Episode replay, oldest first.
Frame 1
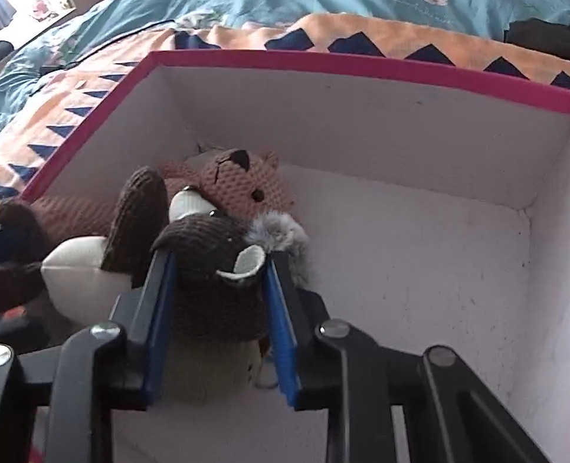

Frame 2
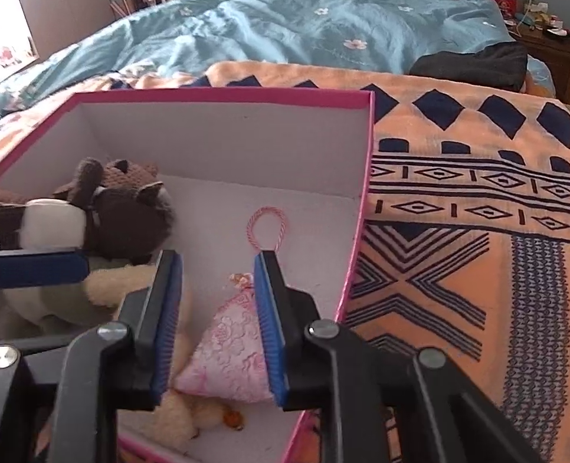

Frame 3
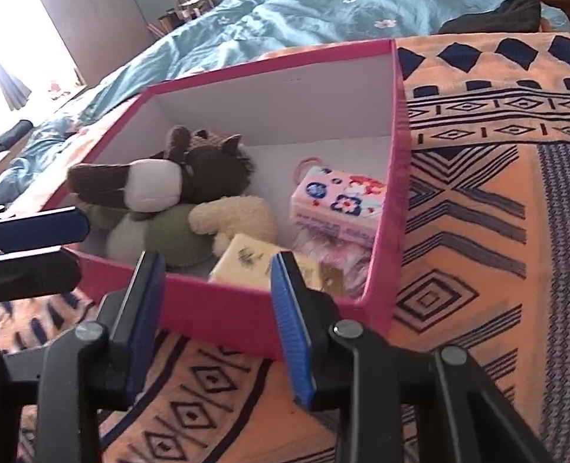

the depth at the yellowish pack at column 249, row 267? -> ~20.3 cm
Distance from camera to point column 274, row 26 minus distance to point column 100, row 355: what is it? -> ~98.3 cm
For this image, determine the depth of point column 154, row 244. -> ~28.7 cm
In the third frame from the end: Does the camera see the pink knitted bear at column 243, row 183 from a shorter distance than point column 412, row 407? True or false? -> False
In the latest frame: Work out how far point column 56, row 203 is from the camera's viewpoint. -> ~29.3 cm
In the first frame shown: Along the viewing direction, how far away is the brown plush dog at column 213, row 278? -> ~12.2 cm
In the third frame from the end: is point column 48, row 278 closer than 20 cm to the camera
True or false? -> True
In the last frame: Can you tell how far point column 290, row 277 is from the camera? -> ~10.8 cm
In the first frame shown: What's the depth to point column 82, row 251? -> ~13.2 cm
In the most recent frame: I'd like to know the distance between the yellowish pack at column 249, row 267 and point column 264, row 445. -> ~12.1 cm
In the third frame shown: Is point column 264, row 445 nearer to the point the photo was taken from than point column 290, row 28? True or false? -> True
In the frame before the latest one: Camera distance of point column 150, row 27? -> ~114.6 cm
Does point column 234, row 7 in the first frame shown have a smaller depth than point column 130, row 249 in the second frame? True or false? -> False
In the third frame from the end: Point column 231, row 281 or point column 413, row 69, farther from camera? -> Point column 413, row 69
